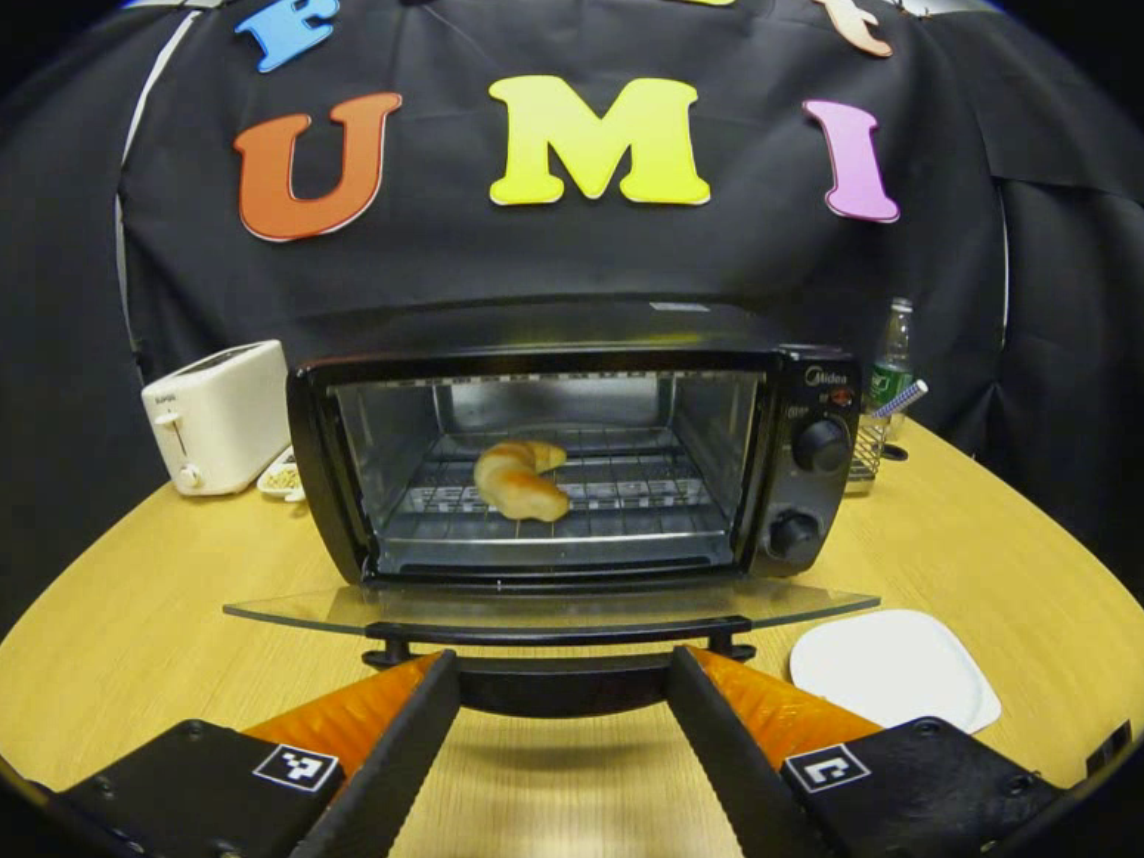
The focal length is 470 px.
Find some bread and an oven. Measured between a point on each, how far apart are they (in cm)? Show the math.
Bread: at (521, 477), depth: about 30.5 cm
Oven: at (579, 454), depth: about 41.3 cm
Difference across the image: about 4.3 cm
Depth difference = 41.3 - 30.5 = 10.8 cm
Distance = sqrt(difference across the image^2 + depth difference^2) = sqrt(4.3^2 + 10.8^2) = 11.6 cm
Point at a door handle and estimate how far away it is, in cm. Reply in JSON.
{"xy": [557, 640], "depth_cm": 14.0}
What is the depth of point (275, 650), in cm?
24.3
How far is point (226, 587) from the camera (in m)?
0.29
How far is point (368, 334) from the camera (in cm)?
62.8
